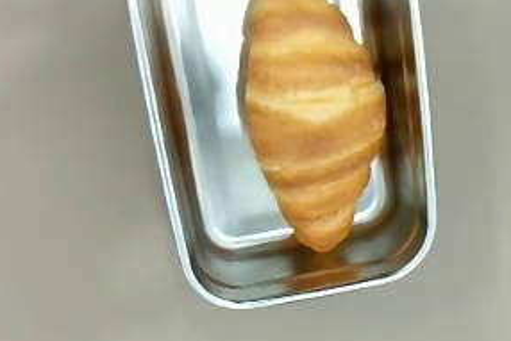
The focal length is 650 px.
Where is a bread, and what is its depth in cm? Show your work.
Pixel: (313, 90)
Opposite edges: (245, 109), (385, 109)
Span in pixels = 385 - 245 = 140 px
Actual span: about 6.7 cm
Distance = focal length * actual span / span in pixels = 650 * 6.7 / 140 = 31.1 cm
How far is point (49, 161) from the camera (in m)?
0.343
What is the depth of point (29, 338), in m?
0.378
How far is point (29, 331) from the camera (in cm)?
37.6
